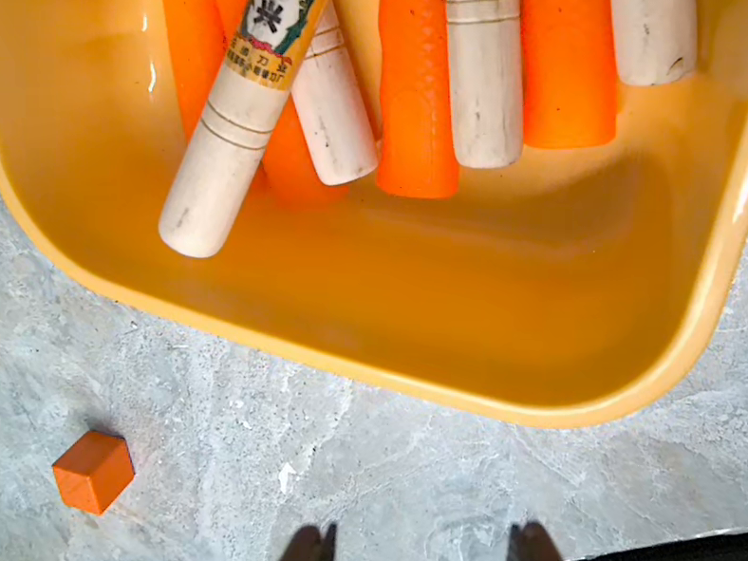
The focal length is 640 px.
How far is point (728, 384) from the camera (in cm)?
24.6
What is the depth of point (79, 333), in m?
0.368
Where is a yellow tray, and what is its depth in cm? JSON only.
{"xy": [526, 302], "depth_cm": 22.1}
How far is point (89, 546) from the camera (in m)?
0.448
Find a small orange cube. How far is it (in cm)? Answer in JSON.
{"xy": [96, 472], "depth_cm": 36.9}
